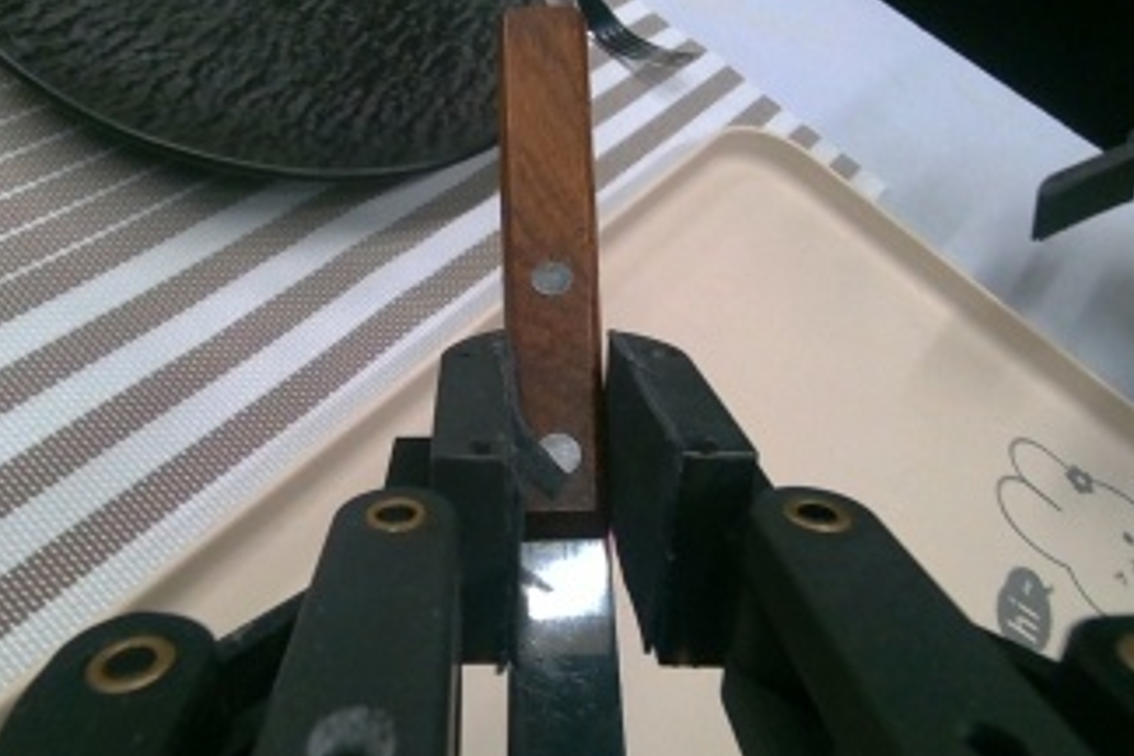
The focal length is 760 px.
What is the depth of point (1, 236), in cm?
20.6
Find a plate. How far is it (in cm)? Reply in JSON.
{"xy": [292, 71], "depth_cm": 25.9}
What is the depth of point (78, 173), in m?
0.22
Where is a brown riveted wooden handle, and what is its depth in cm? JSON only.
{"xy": [547, 215], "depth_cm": 10.4}
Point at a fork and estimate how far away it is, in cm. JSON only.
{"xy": [610, 29], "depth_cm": 34.7}
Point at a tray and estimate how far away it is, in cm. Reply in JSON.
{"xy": [908, 404], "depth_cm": 27.1}
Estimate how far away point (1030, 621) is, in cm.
23.4
